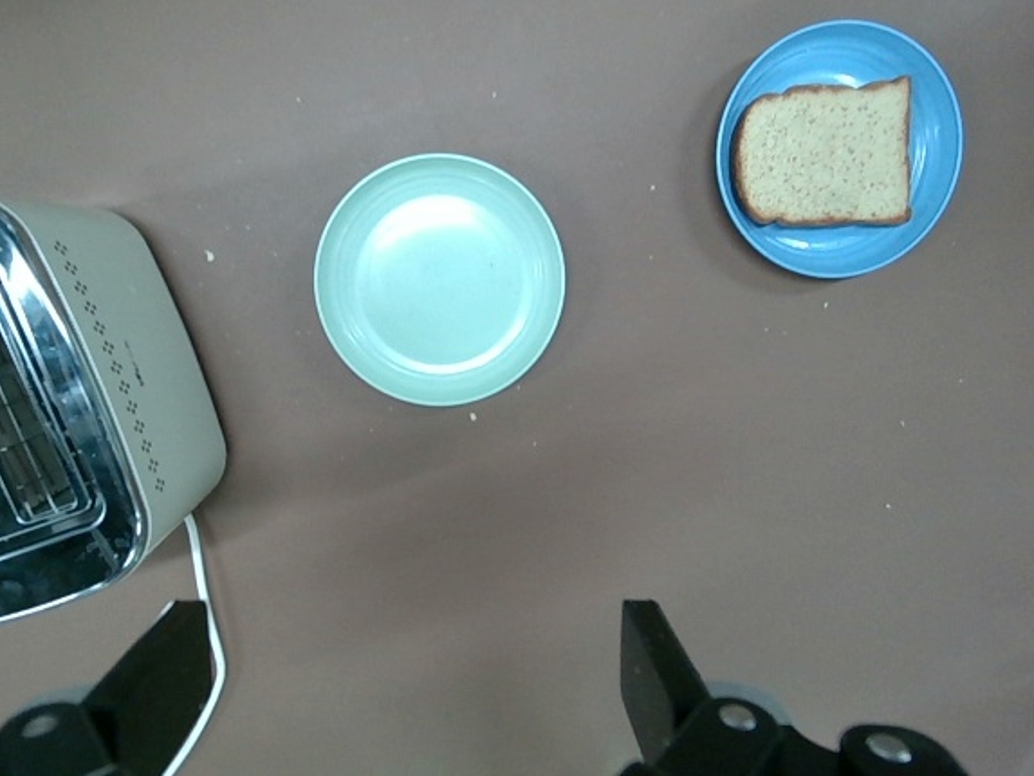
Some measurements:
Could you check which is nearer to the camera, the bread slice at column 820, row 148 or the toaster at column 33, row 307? The toaster
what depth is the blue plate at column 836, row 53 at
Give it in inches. Approximately 21.7 in
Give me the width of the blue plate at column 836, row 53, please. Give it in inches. Approximately 7.5 in
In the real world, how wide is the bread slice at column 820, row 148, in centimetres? Approximately 13.8 cm
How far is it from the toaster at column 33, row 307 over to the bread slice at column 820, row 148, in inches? Approximately 22.2 in
